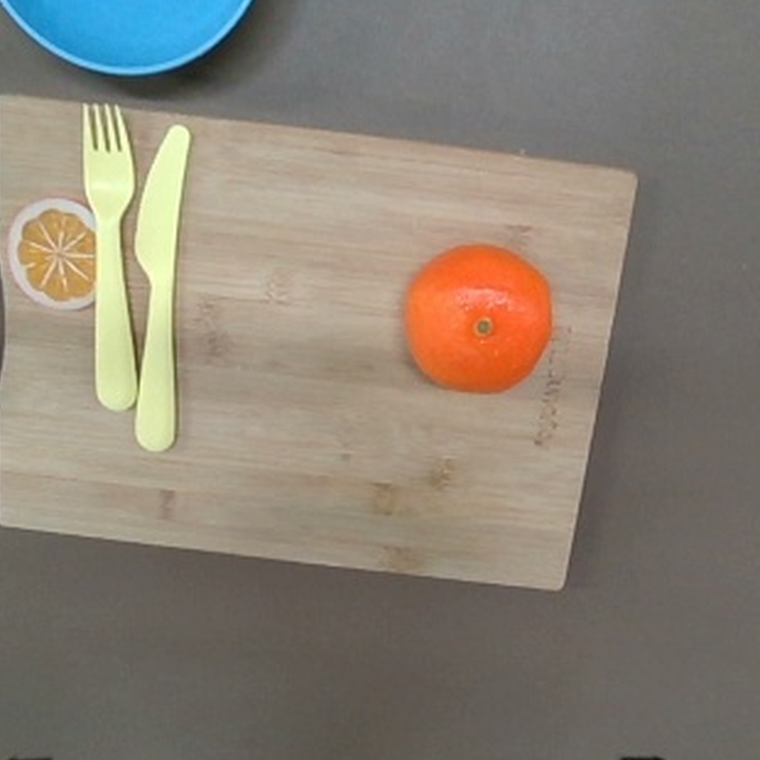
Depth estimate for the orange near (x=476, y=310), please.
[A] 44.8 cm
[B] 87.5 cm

A

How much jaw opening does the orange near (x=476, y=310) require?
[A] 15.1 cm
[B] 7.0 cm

B

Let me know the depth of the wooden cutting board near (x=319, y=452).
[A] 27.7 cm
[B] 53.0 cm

B

